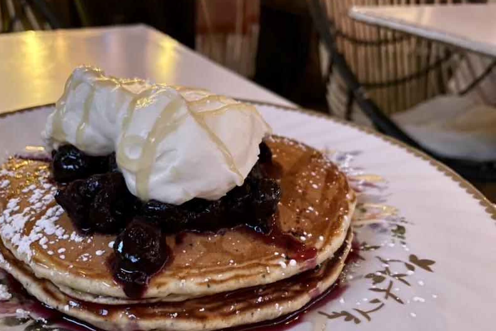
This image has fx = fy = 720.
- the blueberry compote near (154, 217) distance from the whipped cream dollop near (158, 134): 1.2 inches.
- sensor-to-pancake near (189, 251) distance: 10.6 inches.
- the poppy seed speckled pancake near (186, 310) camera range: 10.3 inches.
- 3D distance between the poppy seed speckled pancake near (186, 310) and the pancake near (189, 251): 0.9 inches.
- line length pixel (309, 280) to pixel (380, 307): 1.1 inches.
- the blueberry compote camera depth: 10.4 inches.
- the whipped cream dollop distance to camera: 10.3 inches.
